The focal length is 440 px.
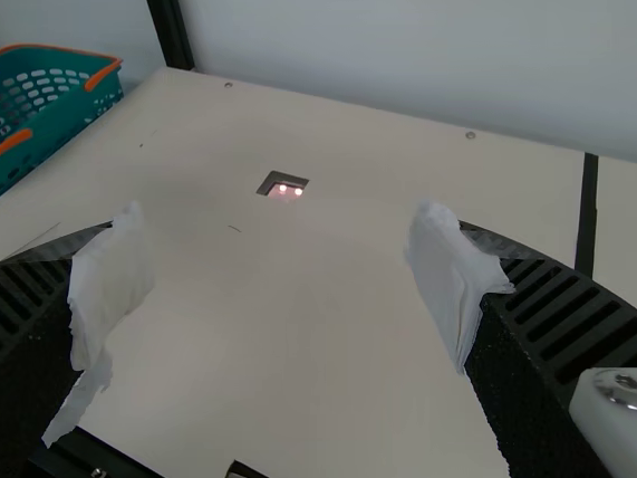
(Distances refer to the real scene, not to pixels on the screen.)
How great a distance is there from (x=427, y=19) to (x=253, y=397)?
57.2 centimetres

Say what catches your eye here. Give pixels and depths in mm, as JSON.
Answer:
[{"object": "table scanner", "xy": [283, 188], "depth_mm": 626}]

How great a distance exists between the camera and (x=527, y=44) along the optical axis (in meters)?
0.613

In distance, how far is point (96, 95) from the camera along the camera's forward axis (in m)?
0.754

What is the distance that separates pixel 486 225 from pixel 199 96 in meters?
0.543

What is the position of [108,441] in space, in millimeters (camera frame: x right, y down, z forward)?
(-204, 197, 418)

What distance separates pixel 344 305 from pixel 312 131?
1.058 feet

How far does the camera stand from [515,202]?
584 mm

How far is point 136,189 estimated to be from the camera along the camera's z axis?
0.641 m

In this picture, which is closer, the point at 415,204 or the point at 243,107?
the point at 415,204

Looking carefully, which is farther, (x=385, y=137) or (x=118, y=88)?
(x=118, y=88)

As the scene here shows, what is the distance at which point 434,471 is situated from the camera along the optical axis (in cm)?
39.2

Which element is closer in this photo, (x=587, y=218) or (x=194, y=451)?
(x=194, y=451)

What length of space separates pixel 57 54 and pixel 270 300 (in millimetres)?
738

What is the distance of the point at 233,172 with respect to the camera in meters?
0.652

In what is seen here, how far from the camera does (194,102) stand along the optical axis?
777 millimetres

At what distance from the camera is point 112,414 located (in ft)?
1.426

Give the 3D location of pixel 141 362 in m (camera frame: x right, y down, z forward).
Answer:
(-0.193, 0.134, 0.470)
